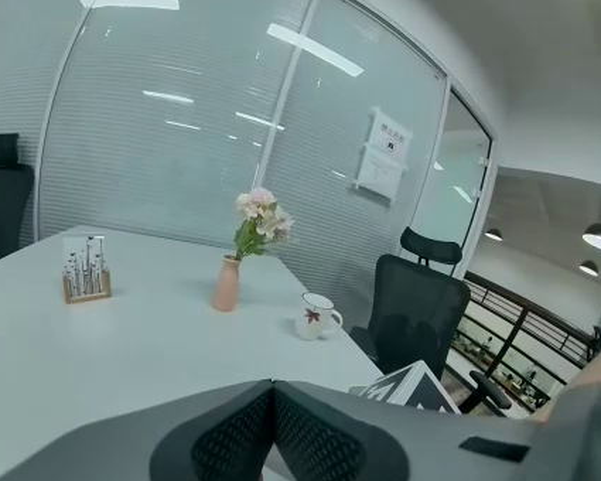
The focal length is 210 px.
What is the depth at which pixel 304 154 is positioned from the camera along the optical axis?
1.09 metres

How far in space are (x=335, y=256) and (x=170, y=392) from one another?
1.17 m

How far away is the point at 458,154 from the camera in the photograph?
63.05 inches

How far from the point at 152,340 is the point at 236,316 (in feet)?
0.68

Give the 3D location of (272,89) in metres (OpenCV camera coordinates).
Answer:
(-0.121, -0.738, 0.944)

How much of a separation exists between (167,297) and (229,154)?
737 millimetres

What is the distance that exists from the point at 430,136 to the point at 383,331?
1361 mm

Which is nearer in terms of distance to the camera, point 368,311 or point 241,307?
point 241,307

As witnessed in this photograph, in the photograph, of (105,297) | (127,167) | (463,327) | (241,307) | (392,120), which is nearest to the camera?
(105,297)

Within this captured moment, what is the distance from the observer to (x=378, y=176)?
128.2 cm

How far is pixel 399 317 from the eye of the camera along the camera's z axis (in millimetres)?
951

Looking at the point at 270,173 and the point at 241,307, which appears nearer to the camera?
the point at 241,307

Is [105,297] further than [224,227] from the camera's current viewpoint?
No

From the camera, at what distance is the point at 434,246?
1099mm

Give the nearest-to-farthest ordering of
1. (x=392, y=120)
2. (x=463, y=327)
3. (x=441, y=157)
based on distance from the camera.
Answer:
(x=392, y=120) < (x=441, y=157) < (x=463, y=327)

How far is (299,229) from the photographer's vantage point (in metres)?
1.18

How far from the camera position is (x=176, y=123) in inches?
32.39

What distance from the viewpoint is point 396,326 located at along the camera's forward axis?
36.99 inches

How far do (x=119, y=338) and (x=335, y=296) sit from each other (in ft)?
4.14

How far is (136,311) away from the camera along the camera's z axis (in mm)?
351

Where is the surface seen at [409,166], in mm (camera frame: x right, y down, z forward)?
(729, -506, 1361)

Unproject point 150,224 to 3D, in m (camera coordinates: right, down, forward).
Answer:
(-0.699, -0.094, 0.868)

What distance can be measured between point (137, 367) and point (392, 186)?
149.0 centimetres
